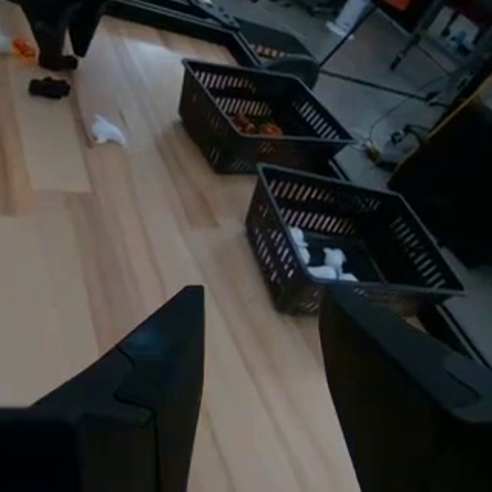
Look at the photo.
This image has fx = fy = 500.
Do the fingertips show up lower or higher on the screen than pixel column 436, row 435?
higher
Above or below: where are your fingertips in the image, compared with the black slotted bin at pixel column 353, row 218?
below
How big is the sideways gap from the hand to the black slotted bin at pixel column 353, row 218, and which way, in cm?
11.3 centimeters to the right
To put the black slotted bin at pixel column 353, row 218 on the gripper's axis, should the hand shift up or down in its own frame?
down
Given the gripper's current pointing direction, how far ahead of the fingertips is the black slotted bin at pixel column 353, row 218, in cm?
31.9 centimeters
